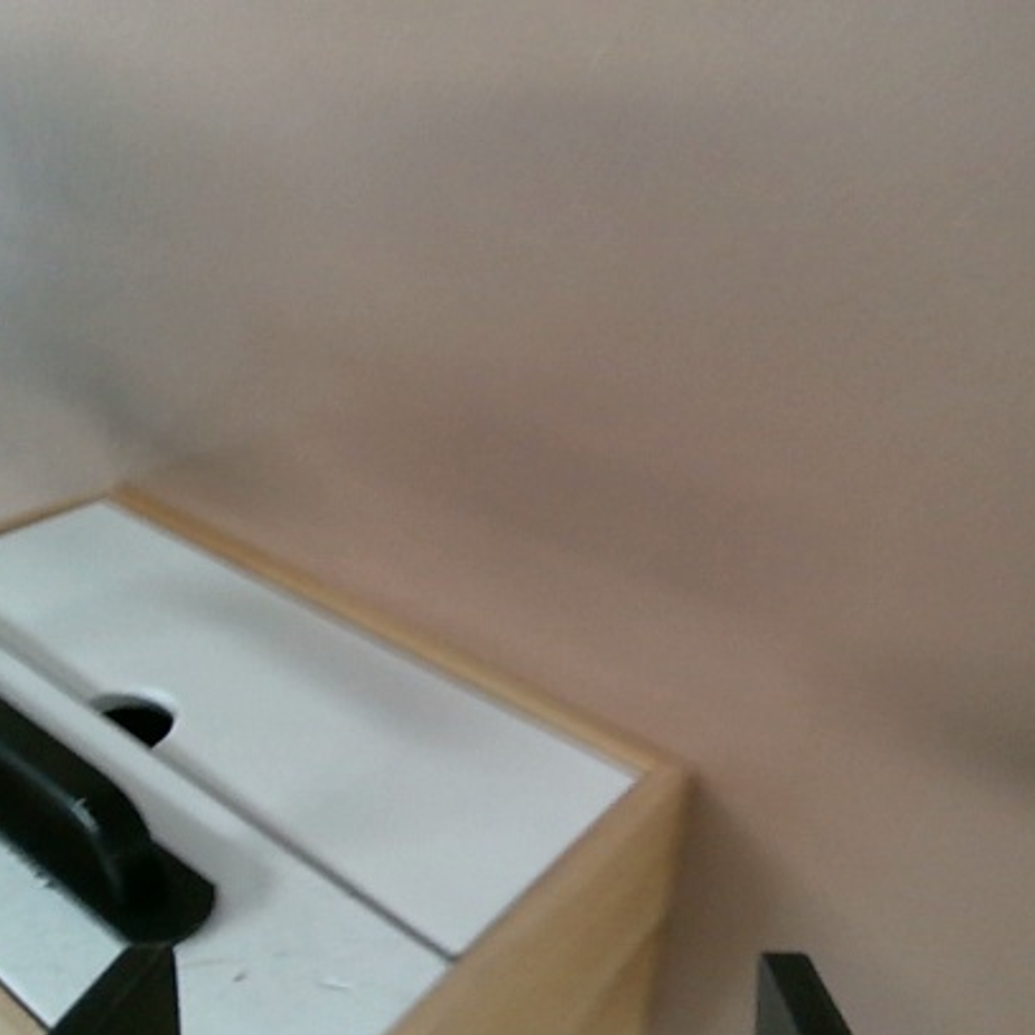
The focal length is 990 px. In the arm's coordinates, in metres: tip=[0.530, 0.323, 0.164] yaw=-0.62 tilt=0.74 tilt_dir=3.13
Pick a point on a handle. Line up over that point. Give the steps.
Handle: pixel (6, 766)
Spot straight below the gripper: (837, 599)
Gap right in the picture ≈ -0.190 m
Gap up in the picture ≈ -0.049 m
Picture right, in the arm's axes = (cos(yaw), sin(yaw)) = (cos(-0.62), sin(-0.62)) = (0.814, -0.581)
Picture up, in the arm's axes = (-sin(yaw), cos(yaw)) = (0.581, 0.814)
Move = gap right × picture right + gap up × picture up = -0.190 × (0.814, -0.581) + (-0.049) × (0.581, 0.814) = (-0.183, 0.071) m
Goal = tip + move = (0.530, 0.323) + (-0.183, 0.071) = (0.347, 0.394) m
Distance to move = √((-0.183)² + 0.071²) = 0.196 m
Lined up already (within 0.02 m)? 0.196 ≥ 0.02, so no
